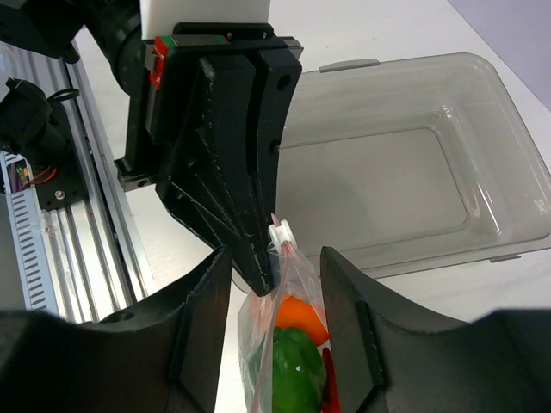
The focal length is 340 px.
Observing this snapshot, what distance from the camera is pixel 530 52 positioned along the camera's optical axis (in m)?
0.570

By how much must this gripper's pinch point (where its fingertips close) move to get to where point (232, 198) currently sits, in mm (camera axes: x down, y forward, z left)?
(-25, 13, 20)

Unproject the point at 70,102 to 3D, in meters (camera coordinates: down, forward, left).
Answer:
(-0.189, 0.588, 0.368)

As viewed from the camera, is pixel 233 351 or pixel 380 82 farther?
pixel 380 82

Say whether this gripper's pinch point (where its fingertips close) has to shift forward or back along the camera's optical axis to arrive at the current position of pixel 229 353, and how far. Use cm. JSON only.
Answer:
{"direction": "forward", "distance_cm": 29.0}

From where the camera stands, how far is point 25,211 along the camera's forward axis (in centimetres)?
51.3

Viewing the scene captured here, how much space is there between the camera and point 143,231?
500 mm

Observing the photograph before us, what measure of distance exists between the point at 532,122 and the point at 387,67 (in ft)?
0.946

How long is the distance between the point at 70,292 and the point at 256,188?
42.7 centimetres

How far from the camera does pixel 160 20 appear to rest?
12.5 cm

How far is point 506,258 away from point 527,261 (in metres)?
0.138

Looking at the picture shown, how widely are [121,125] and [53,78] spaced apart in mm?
175

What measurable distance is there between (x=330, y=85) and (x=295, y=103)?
6.0 cm

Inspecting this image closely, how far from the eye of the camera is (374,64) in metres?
0.498

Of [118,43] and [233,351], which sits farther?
[233,351]

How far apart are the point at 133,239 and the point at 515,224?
55.7 cm

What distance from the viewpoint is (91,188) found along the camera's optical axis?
1.723ft

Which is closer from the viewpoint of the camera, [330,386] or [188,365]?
[188,365]

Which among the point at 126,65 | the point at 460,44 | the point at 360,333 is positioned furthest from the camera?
the point at 460,44

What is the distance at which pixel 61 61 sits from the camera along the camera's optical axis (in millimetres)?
622

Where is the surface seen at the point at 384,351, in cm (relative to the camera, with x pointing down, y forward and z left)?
(2.6, 6.1, -1.9)

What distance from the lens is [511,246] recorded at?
39.5 centimetres

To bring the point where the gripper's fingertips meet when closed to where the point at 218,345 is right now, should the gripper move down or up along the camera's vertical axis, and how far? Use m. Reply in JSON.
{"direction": "down", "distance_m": 0.027}

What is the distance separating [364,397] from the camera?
75 millimetres

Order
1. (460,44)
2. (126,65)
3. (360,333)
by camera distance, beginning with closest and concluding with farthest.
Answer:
(360,333), (126,65), (460,44)

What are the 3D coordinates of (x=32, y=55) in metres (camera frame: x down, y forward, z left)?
(-0.290, 0.625, 0.462)

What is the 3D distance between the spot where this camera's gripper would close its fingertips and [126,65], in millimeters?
119
